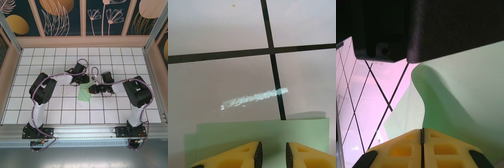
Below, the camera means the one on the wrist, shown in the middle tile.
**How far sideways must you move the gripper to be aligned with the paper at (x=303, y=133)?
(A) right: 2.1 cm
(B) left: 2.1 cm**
A

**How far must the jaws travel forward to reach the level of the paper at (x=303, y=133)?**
1.7 cm

